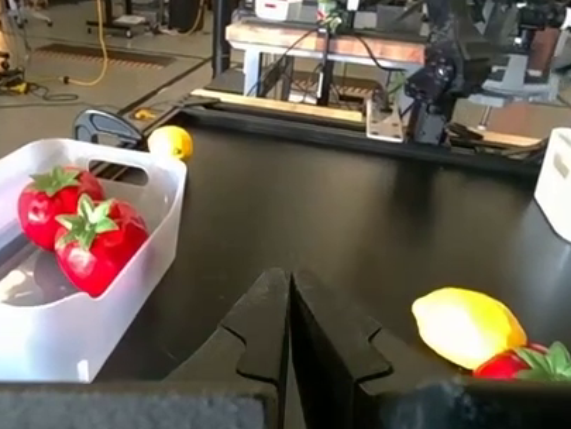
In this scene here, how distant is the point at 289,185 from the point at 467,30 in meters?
0.302

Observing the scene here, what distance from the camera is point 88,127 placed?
1.860 feet

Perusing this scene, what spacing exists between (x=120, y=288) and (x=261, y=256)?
0.500ft

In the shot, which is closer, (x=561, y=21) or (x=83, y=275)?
(x=83, y=275)

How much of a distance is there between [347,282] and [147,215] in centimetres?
17.9

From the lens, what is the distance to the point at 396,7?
1.821 meters

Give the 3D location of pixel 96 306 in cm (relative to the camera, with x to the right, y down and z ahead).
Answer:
(-10.7, 5.2, 25.0)

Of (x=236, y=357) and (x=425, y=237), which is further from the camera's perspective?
(x=425, y=237)

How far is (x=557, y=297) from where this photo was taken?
405 millimetres

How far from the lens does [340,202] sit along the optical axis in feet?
1.687

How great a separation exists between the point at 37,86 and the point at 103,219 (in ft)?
12.851

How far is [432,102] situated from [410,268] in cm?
29.4

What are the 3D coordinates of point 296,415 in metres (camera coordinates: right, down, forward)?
(0.006, 0.117, 0.268)

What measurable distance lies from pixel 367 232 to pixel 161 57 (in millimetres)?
4814

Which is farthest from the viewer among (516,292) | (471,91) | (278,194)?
(471,91)

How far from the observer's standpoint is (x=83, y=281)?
29.9 centimetres

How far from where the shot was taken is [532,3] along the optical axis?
1.574 meters

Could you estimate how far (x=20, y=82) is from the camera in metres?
3.451

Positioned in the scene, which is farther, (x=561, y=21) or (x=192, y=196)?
(x=561, y=21)

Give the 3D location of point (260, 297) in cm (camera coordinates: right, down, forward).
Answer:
(-0.5, 1.6, 8.6)

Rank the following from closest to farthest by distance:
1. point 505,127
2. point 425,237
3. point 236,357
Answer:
point 236,357
point 425,237
point 505,127

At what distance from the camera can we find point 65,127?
2.916 metres

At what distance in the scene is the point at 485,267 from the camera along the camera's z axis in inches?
17.07
